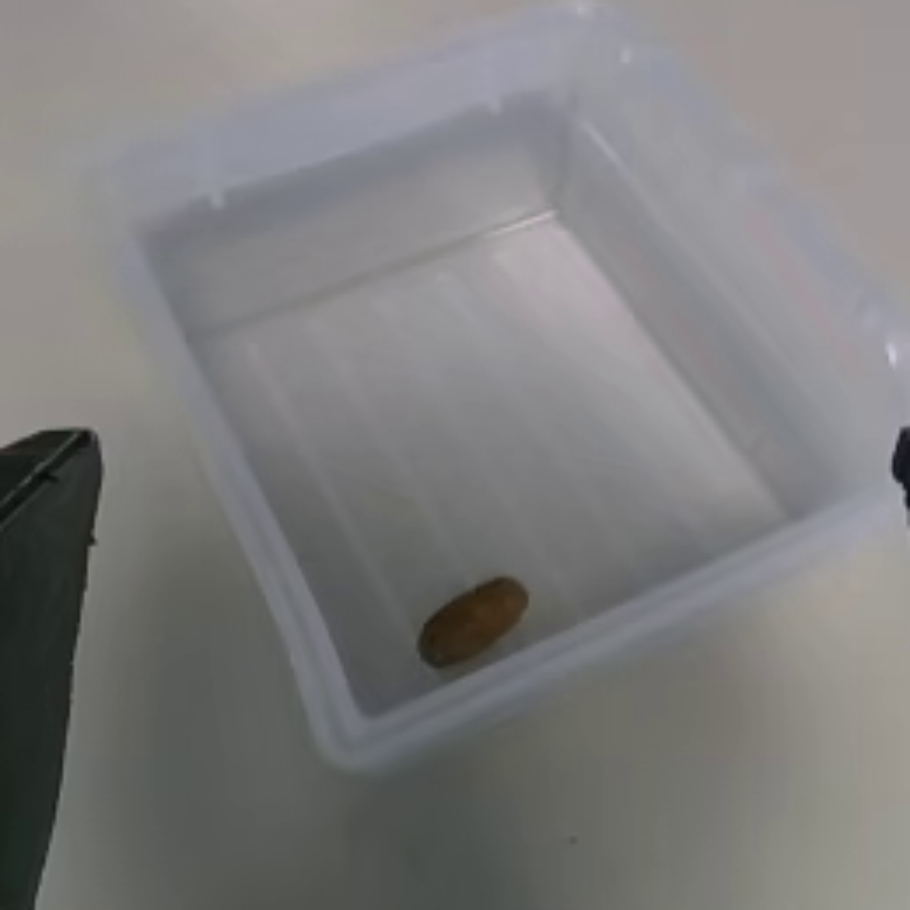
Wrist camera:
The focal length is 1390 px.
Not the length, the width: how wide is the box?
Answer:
12.1 cm
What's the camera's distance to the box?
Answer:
26.4 cm
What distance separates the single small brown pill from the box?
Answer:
5.9 cm
